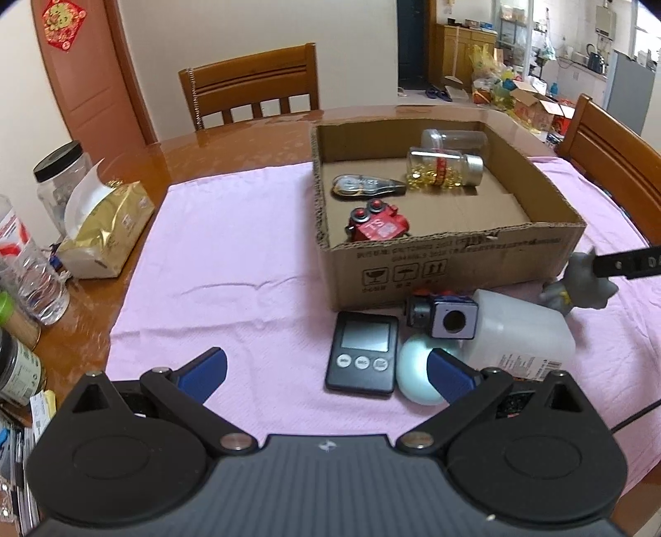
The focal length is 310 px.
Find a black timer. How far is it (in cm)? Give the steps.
Position in the image: (361, 362)
Edge pixels: (331, 350), (395, 357)
Size in the image = sqrt((395 - 331)^2 + (357 - 350)^2) = 64 px
Physical size ≈ 5.0 cm
Depth = focal length * physical size / size in the image = 310 * 5.0 / 64 = 24.2 cm
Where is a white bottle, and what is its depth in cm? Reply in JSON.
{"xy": [524, 338], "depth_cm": 17.9}
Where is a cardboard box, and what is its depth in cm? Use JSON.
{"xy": [508, 230], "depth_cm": 20.6}
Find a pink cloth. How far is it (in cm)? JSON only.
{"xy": [228, 271], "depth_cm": 30.7}
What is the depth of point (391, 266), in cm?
22.7
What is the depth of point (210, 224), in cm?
36.2
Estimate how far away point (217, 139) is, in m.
0.545
